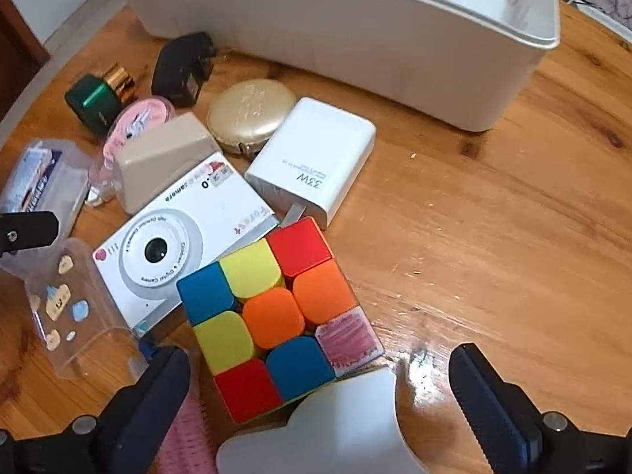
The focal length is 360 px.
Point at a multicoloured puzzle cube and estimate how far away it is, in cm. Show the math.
Position in the image: (278, 320)
Edge pixels: (204, 356), (348, 283)
Span in the image = sqrt((348 - 204)^2 + (356 - 283)^2) = 161 px
Real span ≈ 5.2 cm
Depth = focal length * real span / span in the image = 360 * 5.2 / 161 = 11.6 cm
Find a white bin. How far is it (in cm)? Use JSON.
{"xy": [425, 3], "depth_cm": 12.4}
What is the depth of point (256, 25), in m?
0.185
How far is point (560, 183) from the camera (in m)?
0.184
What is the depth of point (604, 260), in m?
0.167
